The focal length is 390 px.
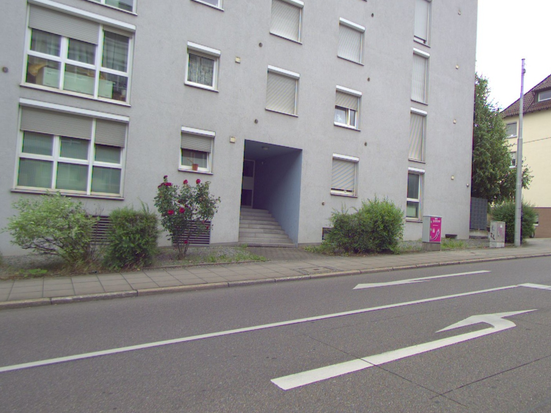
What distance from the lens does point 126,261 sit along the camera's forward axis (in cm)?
944

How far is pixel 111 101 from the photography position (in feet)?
37.8

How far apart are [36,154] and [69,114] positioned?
1.41 m

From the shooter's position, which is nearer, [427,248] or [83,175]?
[83,175]

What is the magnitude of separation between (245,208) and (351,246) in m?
5.14

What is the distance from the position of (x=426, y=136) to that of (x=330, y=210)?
6.84 metres

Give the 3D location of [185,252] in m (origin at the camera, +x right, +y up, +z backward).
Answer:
(-2.62, -1.30, -11.34)

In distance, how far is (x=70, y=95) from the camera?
36.1 feet

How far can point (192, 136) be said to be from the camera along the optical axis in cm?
1295

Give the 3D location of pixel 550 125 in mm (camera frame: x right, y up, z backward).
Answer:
(24946, 7065, -34692)

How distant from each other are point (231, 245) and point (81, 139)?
5.55 meters

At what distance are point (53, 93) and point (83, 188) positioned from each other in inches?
104

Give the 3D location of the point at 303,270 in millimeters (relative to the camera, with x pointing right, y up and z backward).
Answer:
(714, -1525, -9656)

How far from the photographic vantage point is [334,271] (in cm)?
984

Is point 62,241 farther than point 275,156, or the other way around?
point 275,156

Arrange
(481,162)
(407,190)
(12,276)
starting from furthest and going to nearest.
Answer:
(481,162) → (407,190) → (12,276)

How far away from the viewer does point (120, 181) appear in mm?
11830

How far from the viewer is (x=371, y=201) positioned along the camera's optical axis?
13.6 metres

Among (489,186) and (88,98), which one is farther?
(489,186)

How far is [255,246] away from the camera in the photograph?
1325cm

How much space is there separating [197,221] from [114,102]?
4321mm

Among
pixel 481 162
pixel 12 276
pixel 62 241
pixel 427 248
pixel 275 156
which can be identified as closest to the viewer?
pixel 12 276

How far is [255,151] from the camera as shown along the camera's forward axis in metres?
16.8
